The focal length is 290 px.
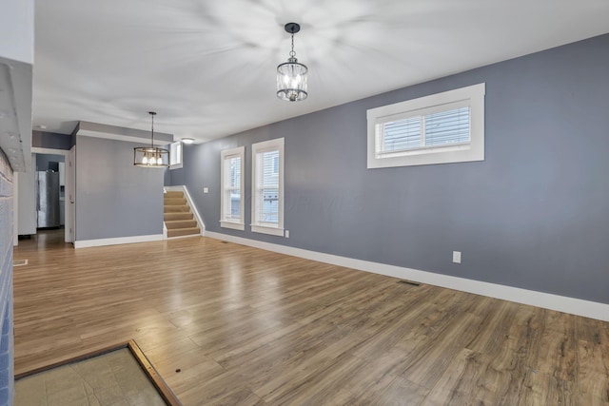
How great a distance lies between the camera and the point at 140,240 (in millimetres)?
6434

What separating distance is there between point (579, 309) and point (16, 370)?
14.3ft

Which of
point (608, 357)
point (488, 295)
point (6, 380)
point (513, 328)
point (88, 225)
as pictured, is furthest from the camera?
point (88, 225)

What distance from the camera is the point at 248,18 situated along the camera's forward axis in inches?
93.8

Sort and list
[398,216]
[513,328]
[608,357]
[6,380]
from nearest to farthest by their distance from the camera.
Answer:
1. [6,380]
2. [608,357]
3. [513,328]
4. [398,216]

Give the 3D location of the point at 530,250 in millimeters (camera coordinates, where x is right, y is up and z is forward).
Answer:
(2257, -475, 2922)

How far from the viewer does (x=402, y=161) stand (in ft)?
12.6

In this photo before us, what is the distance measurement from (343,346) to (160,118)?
498 centimetres

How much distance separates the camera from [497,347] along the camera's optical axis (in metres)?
2.13

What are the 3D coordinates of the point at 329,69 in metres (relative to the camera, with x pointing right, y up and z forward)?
(0.29, 1.51, 3.31)

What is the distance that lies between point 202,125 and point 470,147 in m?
4.76

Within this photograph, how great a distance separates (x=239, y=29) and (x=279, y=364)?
2651 millimetres

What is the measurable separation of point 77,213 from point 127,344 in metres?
4.75

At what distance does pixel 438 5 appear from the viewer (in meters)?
2.24

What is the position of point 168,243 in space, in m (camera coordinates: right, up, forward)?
(-2.90, -0.88, 6.27)

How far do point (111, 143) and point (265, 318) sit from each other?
556 centimetres

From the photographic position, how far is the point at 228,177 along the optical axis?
678 cm

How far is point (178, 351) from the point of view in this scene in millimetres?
2023

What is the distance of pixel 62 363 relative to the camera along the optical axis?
1.88 metres

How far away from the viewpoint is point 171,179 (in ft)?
30.8

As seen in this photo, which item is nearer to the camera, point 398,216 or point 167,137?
point 398,216

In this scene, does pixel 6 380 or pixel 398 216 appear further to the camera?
pixel 398 216

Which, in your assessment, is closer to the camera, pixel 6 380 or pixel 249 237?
pixel 6 380
